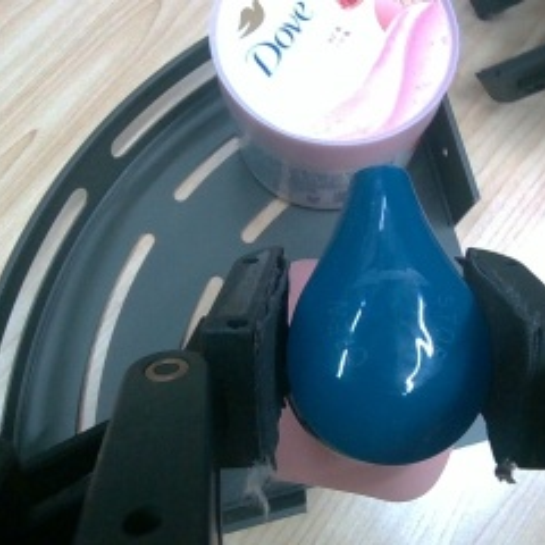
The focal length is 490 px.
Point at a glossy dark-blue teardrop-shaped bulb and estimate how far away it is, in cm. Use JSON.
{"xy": [387, 366], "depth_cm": 8.6}
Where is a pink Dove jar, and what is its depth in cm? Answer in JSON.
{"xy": [337, 66], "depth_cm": 18.5}
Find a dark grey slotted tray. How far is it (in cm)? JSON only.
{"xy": [126, 185], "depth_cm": 24.3}
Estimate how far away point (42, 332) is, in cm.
22.5
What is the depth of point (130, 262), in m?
0.236
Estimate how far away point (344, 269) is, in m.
0.094
